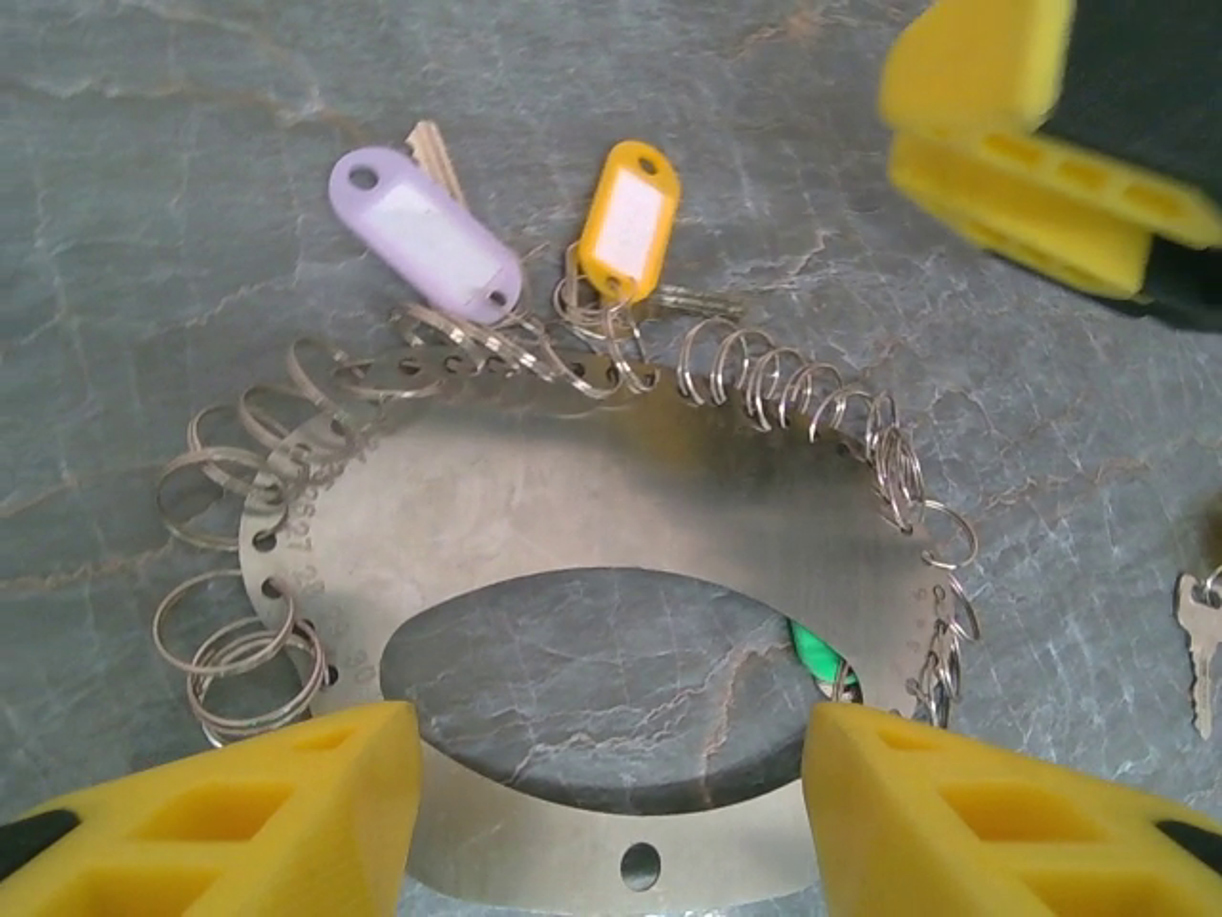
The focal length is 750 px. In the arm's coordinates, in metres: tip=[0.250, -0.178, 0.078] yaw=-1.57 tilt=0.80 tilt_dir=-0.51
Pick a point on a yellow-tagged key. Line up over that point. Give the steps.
Yellow-tagged key: pixel (621, 247)
Where the gripper would land: (465, 697)
Gap right in the image ≈ 0.033 m
Gap up in the image ≈ 0.105 m
Image right, in the arm's axes = (cos(yaw), sin(yaw)) = (cos(-1.57), sin(-1.57)) = (0.001, -1.000)
Image up, in the arm's axes = (-sin(yaw), cos(yaw)) = (1.000, 0.001)
Move = gap right × image right + gap up × image up = 0.033 × (0.001, -1.000) + 0.105 × (1.000, 0.001) = (0.105, -0.033) m
Target = tip + move = (0.250, -0.178) + (0.105, -0.033) = (0.355, -0.211) m
Distance to move = √(0.105² + (-0.033)²) = 0.110 m
Lined up before moving (within 0.02 m)? 0.110 ≥ 0.02, so no
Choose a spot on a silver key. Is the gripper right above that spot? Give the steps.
Silver key: pixel (1198, 602)
Where the gripper would land: (465, 697)
Gap right in the image ≈ 0.257 m
Gap up in the image ≈ 0.021 m
Image right, in the arm's axes = (cos(yaw), sin(yaw)) = (cos(-1.57), sin(-1.57)) = (0.001, -1.000)
Image up, in the arm's axes = (-sin(yaw), cos(yaw)) = (1.000, 0.001)
Move = gap right × image right + gap up × image up = 0.257 × (0.001, -1.000) + 0.021 × (1.000, 0.001) = (0.021, -0.257) m
Target = tip + move = (0.250, -0.178) + (0.021, -0.257) = (0.271, -0.435) m
Distance to move = √(0.021² + (-0.257)²) = 0.258 m
Lined up (within 0.02 m)? 0.258 ≥ 0.02, so no
